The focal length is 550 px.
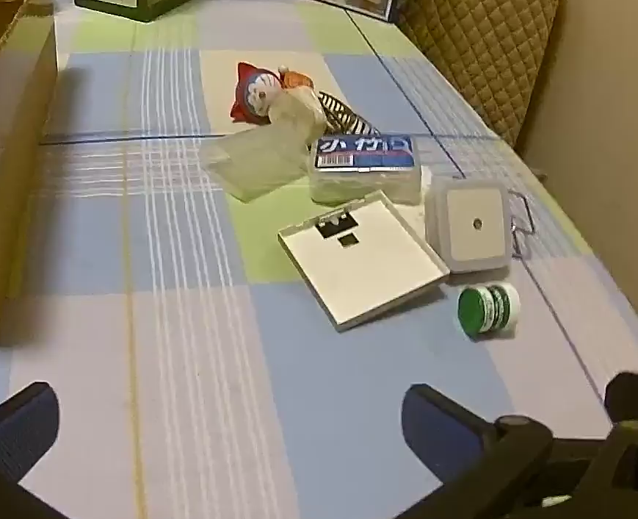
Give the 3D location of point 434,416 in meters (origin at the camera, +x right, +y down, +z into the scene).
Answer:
(0.027, 0.036, 0.122)

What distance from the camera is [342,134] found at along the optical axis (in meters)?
0.464

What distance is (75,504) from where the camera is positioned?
225 mm

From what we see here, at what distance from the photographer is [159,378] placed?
0.944 feet

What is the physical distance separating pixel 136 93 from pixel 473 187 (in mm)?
326

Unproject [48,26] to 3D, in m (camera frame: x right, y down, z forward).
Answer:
(-0.235, -0.210, 0.414)

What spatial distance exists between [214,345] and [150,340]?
0.037 metres

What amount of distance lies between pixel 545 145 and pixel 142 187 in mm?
958

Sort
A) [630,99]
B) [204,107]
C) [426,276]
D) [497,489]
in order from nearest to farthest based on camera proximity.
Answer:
[497,489]
[426,276]
[204,107]
[630,99]

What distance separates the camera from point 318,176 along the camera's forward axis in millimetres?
408

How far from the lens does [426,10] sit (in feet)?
2.772

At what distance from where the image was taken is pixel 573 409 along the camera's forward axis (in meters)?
0.326

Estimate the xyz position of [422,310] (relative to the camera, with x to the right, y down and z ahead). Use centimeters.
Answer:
(7.0, 3.4, 36.3)

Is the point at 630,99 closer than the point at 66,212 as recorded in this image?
No

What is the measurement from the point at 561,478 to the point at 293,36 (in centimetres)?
64.5

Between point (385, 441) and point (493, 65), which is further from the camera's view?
point (493, 65)

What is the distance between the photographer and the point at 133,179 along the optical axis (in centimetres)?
40.4

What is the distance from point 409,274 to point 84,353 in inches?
8.30

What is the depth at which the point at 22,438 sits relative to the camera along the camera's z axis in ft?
0.338

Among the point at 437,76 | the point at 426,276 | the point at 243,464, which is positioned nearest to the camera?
the point at 243,464

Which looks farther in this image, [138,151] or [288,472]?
[138,151]

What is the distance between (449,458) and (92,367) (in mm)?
230

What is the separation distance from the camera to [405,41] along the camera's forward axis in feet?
2.310
